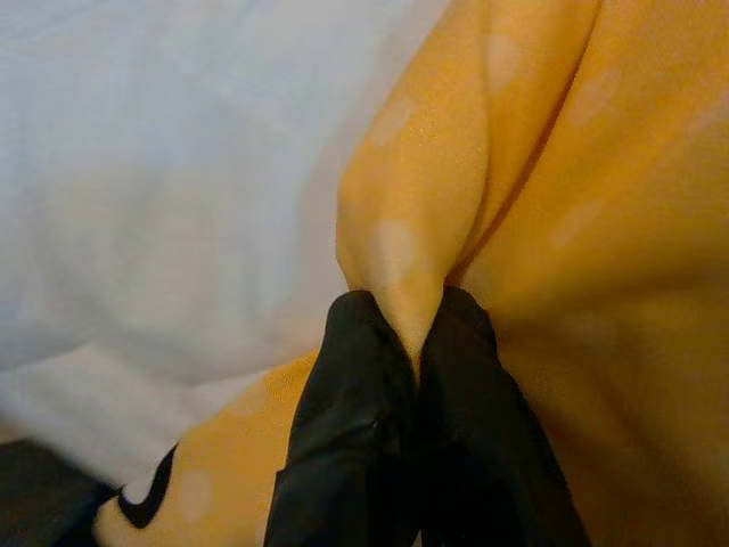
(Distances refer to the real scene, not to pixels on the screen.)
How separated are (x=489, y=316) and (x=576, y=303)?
15 mm

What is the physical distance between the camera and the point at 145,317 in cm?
11.3

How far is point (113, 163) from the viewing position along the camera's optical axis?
0.382 feet

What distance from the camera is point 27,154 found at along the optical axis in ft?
0.394

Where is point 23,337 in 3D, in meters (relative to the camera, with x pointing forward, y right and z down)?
(0.124, -0.090, 0.018)

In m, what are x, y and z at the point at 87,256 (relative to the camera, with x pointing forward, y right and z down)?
(0.117, -0.070, -0.004)

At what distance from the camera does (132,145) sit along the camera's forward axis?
11.6 centimetres

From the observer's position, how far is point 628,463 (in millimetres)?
76

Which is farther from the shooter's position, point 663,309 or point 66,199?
point 66,199

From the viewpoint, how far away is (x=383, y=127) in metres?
0.084

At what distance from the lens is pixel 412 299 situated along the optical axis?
71mm

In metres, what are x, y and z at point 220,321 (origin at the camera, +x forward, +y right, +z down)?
(0.109, -0.034, 0.012)

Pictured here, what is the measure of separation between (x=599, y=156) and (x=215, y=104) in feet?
0.286

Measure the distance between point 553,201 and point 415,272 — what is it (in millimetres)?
29

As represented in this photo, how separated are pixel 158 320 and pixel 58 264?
3.3 cm

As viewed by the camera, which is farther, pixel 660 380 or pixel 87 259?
pixel 87 259

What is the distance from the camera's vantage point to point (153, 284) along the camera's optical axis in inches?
4.43

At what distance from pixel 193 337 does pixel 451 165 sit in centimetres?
7.3

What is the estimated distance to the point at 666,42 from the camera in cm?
7.0

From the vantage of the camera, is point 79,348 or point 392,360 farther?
point 79,348

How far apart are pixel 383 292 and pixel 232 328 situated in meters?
0.051
